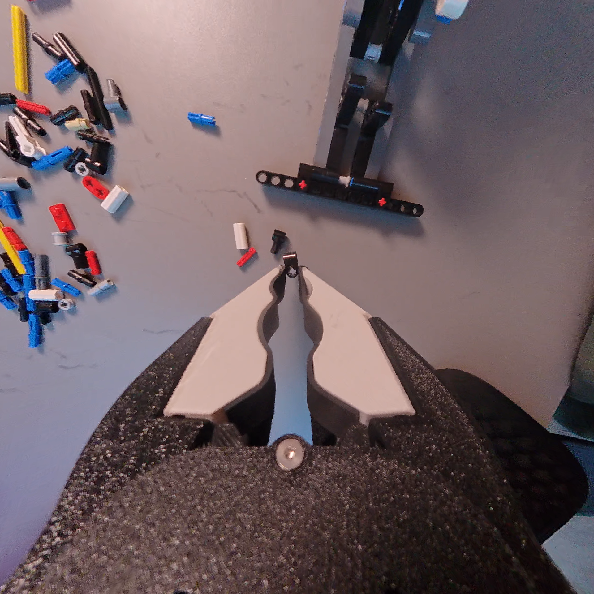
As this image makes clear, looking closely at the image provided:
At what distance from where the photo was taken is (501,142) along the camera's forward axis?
0.16 metres

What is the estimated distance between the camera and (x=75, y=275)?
0.531 feet

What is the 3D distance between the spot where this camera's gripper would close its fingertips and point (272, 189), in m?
0.06

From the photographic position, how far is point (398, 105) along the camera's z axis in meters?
0.15

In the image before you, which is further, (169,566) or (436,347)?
(436,347)

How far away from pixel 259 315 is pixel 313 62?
153mm

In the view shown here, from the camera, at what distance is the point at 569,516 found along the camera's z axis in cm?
19.7

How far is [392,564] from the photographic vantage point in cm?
3.9

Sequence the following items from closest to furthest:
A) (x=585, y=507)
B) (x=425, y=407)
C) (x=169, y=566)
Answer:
1. (x=169, y=566)
2. (x=425, y=407)
3. (x=585, y=507)

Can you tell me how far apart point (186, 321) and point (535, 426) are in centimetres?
26.5

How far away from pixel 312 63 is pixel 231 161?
7.2 cm

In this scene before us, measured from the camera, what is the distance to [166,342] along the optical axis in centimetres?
17.8

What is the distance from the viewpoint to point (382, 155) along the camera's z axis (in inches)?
5.95

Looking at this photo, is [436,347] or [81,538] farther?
[436,347]

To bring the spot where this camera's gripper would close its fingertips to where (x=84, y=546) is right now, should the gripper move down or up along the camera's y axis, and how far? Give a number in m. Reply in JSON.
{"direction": "down", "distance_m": 0.055}

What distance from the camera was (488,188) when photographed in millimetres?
162

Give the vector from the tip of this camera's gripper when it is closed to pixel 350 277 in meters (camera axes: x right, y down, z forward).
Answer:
(0.037, 0.001, 0.020)

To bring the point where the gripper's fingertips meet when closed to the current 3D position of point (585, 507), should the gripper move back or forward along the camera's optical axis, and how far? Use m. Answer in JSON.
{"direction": "forward", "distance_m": 0.151}

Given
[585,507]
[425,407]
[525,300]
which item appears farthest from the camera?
[585,507]

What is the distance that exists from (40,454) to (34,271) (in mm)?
145

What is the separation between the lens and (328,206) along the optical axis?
0.16 m

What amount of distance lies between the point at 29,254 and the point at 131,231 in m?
0.07

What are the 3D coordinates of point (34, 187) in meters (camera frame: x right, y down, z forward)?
(-0.162, -0.068, 0.154)

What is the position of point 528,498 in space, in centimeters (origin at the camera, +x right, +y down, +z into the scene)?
(17.8, 15.5, 19.1)

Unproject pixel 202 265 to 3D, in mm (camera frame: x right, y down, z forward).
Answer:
(-64, -21, 168)

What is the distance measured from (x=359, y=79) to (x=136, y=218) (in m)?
0.15

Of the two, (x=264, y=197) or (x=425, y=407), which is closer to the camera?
(x=425, y=407)
